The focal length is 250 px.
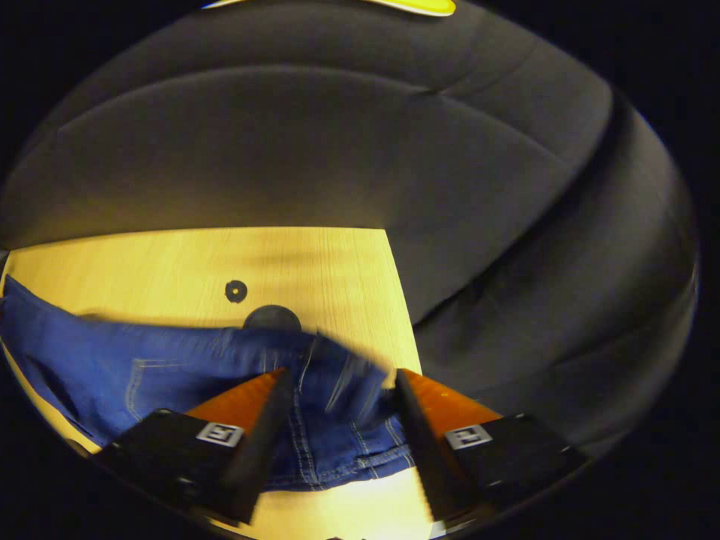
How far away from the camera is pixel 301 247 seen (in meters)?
0.278

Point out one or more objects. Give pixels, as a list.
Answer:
- waist [339, 420]

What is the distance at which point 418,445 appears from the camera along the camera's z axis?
0.072 metres

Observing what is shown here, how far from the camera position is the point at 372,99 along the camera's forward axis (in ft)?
0.451

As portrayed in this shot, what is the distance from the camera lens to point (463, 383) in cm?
49.6

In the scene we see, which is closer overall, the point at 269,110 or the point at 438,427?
the point at 438,427

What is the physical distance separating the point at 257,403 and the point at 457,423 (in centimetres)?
9.1

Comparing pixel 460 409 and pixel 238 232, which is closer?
pixel 460 409

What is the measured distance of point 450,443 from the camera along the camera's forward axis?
0.057 meters

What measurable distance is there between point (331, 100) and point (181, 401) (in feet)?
0.960

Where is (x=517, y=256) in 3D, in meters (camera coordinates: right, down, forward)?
(0.285, -0.030, 0.366)

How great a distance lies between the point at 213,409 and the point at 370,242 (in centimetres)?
26.3

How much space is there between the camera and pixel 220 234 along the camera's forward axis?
0.264 meters

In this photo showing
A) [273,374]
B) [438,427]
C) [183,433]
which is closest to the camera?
[183,433]

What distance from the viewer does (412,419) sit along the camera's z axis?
90mm

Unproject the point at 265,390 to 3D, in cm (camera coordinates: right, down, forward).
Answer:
(-4.9, 7.3, 10.6)

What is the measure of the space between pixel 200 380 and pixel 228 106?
249mm

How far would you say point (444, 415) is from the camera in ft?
0.272
